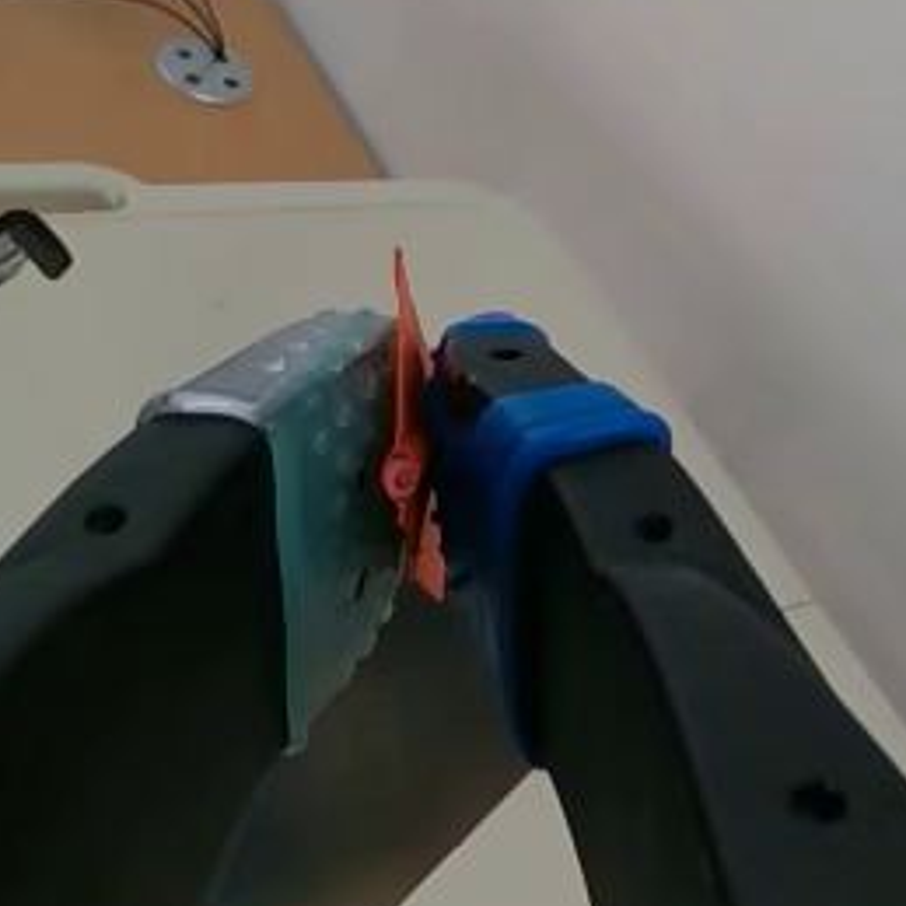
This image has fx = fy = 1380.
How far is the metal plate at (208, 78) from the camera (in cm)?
100.0
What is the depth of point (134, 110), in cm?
96.1
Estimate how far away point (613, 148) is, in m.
0.860
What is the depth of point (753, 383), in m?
0.794
